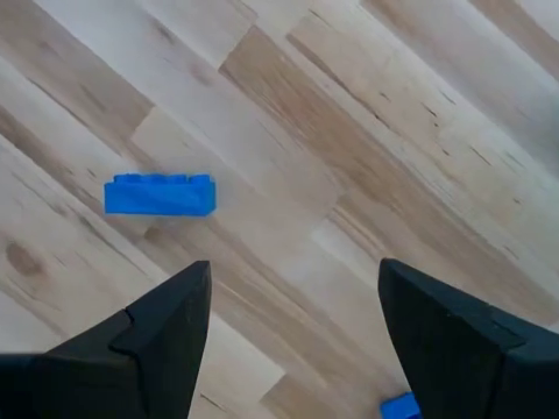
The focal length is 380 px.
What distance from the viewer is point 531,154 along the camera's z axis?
10.08 inches

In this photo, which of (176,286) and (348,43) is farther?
(348,43)

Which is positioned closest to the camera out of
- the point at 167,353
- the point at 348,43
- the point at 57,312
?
the point at 167,353

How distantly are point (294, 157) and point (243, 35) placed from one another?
0.287ft

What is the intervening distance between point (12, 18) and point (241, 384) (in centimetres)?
30.8

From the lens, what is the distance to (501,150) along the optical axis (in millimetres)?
256

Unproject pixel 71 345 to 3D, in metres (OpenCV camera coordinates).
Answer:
(-0.034, 0.022, 0.061)

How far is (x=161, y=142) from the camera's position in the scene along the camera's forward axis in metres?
0.26

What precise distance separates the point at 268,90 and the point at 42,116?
0.16 m

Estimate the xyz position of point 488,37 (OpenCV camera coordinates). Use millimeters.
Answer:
(134, -111, 247)

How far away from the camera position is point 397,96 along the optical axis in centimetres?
25.3

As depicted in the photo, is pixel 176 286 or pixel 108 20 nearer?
pixel 176 286

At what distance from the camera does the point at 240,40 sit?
24.9 centimetres

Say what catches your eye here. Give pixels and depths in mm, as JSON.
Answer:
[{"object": "blue block", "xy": [158, 196], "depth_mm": 233}]

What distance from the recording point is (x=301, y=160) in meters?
0.26

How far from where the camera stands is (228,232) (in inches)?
10.49

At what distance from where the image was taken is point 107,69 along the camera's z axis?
0.830 ft

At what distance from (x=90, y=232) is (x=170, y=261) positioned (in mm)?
63
